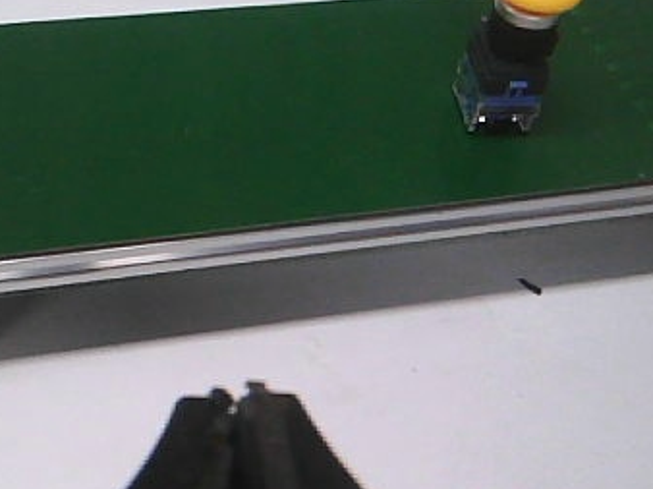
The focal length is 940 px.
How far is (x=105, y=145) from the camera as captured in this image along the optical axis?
16.19 inches

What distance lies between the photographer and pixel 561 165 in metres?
0.441

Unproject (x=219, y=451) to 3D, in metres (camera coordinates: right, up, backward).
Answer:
(-0.012, -0.023, -0.105)

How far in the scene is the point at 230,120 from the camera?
1.419ft

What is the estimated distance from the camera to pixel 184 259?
38.9 centimetres

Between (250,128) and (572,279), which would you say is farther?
(572,279)

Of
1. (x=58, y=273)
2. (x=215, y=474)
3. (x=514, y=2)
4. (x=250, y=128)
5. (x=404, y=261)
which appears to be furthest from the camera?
(x=404, y=261)

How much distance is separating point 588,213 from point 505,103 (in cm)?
6.3

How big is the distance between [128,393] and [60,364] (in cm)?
3.4

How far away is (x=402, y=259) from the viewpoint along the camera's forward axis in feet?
1.591

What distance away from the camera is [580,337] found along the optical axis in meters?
0.469

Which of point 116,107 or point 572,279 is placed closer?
point 116,107

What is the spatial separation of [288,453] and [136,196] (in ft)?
1.004

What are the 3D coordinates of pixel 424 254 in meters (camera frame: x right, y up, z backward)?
(0.049, -0.005, -0.490)

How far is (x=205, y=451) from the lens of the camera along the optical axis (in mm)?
103

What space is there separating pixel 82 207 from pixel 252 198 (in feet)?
0.236

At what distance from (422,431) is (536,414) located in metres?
0.054

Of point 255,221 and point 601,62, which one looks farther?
point 601,62

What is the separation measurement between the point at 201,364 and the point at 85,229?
88mm

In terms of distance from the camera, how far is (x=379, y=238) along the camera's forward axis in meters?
0.416

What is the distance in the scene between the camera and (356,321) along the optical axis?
45.6 centimetres

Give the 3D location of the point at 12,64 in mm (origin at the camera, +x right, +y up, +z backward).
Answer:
(-148, 85, -437)

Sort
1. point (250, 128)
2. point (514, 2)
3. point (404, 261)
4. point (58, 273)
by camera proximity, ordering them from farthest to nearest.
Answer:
point (404, 261), point (250, 128), point (514, 2), point (58, 273)
